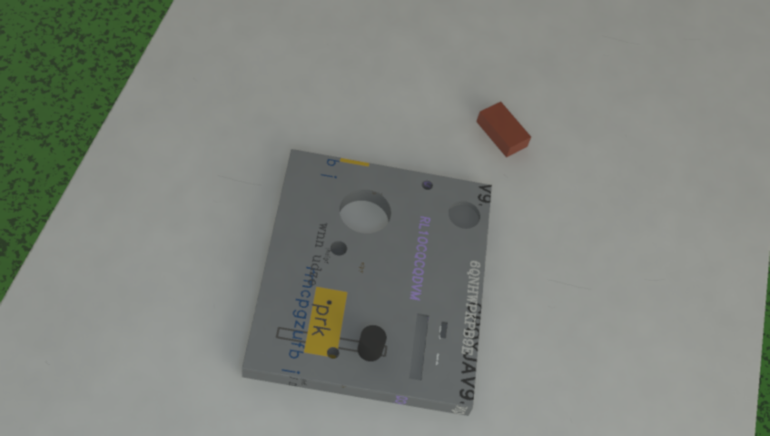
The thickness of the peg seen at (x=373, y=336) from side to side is 2 centimetres.
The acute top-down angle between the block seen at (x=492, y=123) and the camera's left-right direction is 56°.
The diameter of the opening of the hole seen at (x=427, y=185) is 1 centimetre.
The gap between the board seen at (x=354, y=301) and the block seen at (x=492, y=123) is 5 centimetres.
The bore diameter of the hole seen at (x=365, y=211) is 4 centimetres.
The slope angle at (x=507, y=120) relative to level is 0°.
